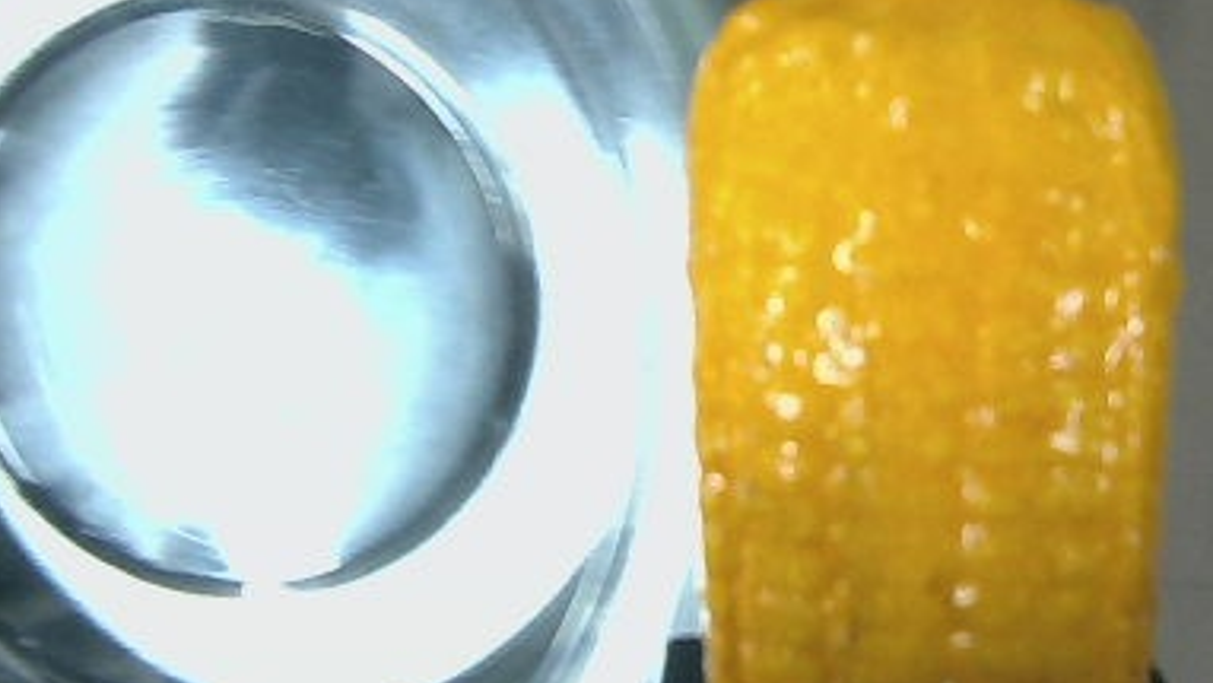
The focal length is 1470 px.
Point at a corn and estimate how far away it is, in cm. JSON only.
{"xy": [938, 274], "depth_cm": 12.7}
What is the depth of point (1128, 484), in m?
0.132
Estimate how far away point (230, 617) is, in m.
0.317
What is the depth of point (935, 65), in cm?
12.9
